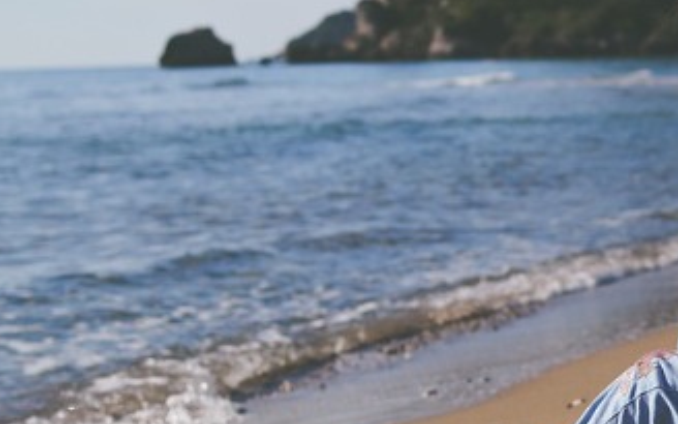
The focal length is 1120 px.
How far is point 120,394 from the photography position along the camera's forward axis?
6.82 meters

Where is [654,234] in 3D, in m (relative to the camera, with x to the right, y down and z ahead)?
(3.12, 0.23, 10.80)

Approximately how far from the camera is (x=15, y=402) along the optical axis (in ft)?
22.4

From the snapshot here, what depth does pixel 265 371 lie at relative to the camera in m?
7.17

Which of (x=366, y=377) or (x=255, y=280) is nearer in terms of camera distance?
(x=366, y=377)

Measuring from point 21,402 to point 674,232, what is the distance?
6.57 m

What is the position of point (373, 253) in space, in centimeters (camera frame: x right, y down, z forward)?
(34, 39, 1077)

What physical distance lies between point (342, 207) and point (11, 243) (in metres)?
3.81

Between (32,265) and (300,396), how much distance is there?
530cm

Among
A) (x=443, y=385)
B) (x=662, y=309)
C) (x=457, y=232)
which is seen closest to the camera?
(x=443, y=385)

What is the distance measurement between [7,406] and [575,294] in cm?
419

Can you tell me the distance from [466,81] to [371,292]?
44760 mm

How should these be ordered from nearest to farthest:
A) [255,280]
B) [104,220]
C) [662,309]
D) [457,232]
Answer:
[662,309], [255,280], [457,232], [104,220]

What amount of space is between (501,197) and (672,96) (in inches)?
797

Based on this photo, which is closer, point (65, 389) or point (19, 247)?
point (65, 389)

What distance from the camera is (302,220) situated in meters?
13.1

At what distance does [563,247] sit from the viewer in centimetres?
1059

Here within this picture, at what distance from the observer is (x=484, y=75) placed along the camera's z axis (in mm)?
58707

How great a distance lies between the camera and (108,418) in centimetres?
647

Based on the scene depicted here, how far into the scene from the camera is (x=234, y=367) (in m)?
7.26

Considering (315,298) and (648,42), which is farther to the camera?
(648,42)

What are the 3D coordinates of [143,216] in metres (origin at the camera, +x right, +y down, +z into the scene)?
(-2.43, 0.04, 14.50)

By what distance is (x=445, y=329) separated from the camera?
26.0 ft
